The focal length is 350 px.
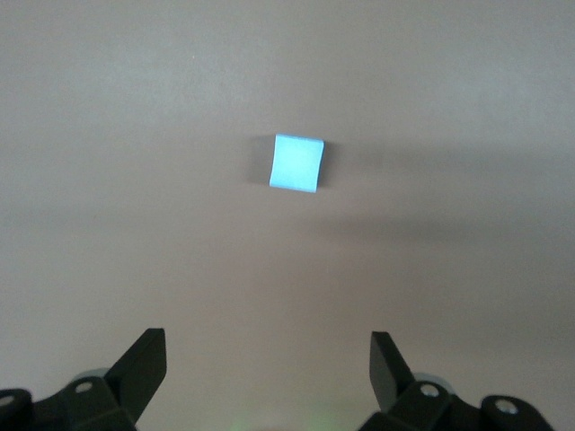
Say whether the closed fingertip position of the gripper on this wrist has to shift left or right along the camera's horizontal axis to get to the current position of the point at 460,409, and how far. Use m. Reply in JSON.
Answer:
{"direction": "right", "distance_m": 0.061}

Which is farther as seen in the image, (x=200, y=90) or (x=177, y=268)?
(x=177, y=268)

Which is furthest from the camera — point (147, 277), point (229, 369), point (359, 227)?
point (229, 369)

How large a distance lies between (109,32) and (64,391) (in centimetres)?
47.4

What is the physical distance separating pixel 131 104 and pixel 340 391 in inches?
21.40

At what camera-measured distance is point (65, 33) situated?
44.2 cm

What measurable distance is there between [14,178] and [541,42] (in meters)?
0.73

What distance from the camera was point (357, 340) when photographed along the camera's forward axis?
1.802ft

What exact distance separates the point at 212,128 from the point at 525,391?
63.9 cm

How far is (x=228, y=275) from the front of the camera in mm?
526

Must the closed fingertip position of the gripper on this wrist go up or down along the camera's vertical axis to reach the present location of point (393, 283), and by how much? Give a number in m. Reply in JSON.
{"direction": "down", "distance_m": 0.033}

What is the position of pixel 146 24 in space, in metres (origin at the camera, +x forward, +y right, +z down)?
(0.436, -0.181, -0.246)

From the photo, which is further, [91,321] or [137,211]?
[91,321]

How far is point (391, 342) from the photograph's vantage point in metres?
0.14

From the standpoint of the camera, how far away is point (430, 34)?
42.8 centimetres

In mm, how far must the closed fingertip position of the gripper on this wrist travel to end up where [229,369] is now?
458

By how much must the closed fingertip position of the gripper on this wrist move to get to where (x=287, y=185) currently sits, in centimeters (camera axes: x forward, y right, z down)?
(26.3, 0.7, -10.4)

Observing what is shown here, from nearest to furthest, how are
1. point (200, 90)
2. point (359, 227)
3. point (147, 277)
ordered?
1. point (200, 90)
2. point (359, 227)
3. point (147, 277)

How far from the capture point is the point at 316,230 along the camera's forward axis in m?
0.50

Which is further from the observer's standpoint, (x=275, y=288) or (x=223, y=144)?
(x=275, y=288)

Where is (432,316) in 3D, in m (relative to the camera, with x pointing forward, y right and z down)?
(0.533, 0.219, 0.150)

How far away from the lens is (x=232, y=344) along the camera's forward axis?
0.56 metres

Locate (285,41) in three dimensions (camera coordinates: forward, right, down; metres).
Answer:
(0.436, -0.006, -0.224)

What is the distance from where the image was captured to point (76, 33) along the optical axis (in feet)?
1.45

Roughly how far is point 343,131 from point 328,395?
1.406 ft

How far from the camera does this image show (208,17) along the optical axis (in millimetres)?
431

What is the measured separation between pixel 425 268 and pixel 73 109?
0.54 m
